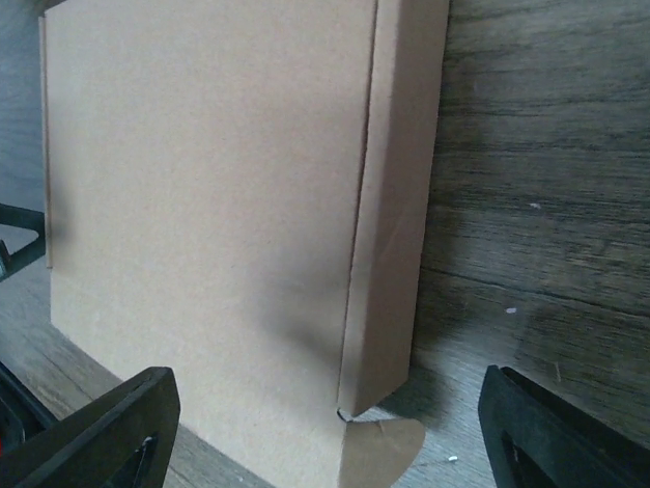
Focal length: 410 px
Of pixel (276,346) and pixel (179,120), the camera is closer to pixel (276,346).
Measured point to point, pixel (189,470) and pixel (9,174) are 30 centimeters apart.
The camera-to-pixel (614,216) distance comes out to 9 centimeters.
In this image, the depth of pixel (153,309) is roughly 15 centimeters.
